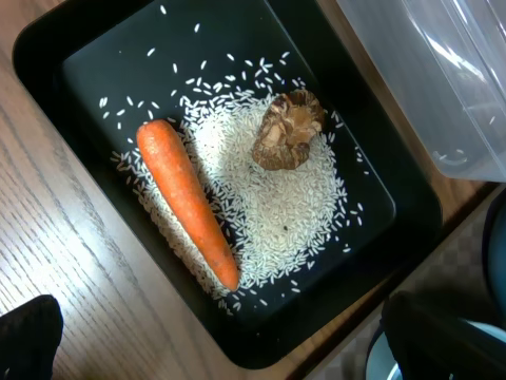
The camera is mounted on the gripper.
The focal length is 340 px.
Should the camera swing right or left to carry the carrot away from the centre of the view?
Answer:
Right
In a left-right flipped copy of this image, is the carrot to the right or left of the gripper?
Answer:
Right
